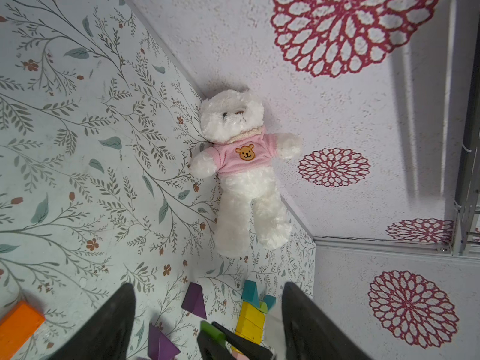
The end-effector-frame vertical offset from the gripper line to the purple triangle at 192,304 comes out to 9 in down.
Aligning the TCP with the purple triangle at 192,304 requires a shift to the left.
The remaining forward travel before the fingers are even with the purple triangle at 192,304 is 6 in.
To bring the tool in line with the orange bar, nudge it left.
